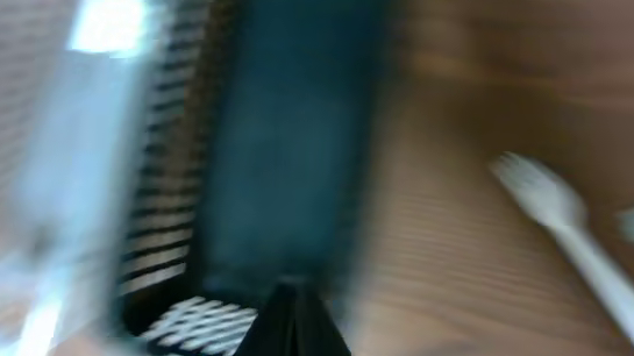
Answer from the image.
**Find the depth of the spot at pixel [197, 239]. Use mm.**
275 mm

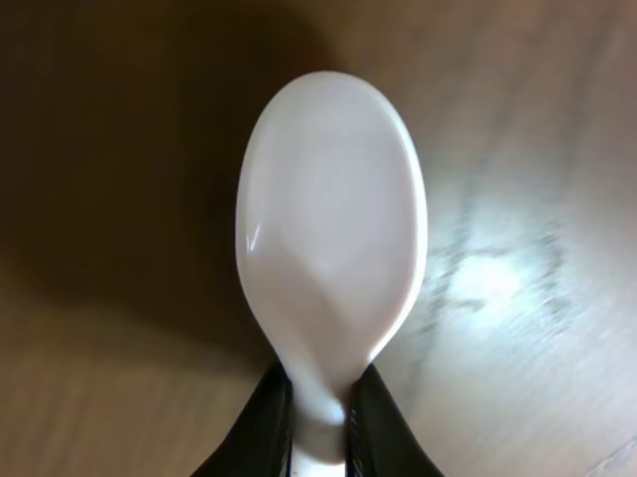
**Find the depth of the spot at pixel [502, 133]. Use mm.**
81 mm

